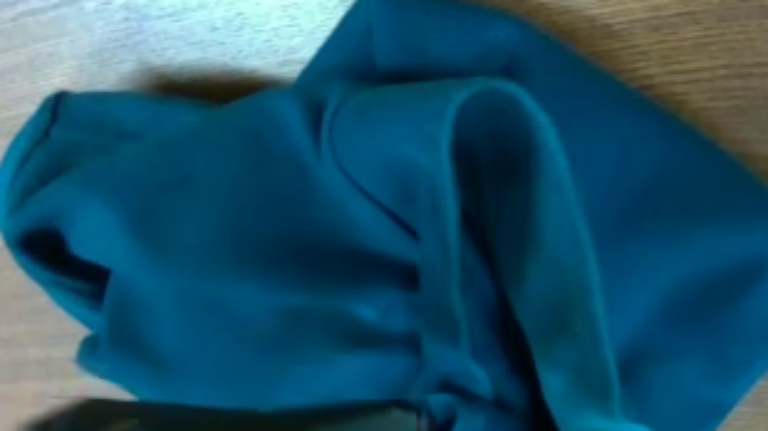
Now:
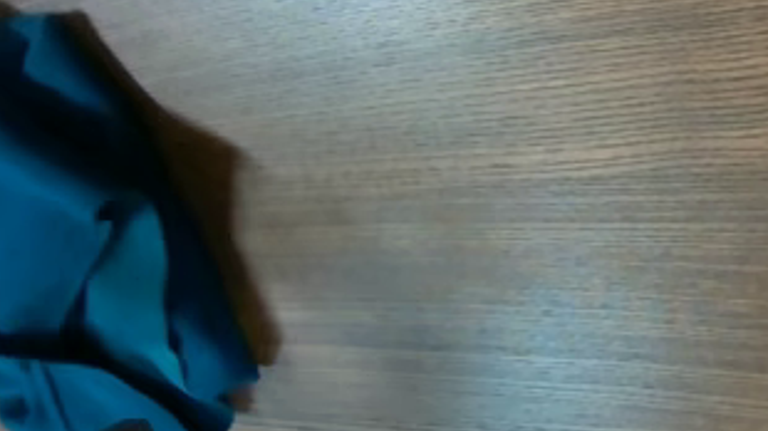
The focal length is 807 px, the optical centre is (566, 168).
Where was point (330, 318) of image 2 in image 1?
hidden
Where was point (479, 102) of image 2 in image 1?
hidden
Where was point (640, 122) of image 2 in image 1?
hidden
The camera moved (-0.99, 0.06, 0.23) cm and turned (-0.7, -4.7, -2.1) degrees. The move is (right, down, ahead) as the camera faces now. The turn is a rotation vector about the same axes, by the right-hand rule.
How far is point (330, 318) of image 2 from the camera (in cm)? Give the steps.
Match in image 1: hidden, so can't triangulate
Depth: about 38.4 cm
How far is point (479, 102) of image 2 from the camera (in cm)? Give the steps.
Match in image 1: hidden, so can't triangulate
Depth: about 31.2 cm
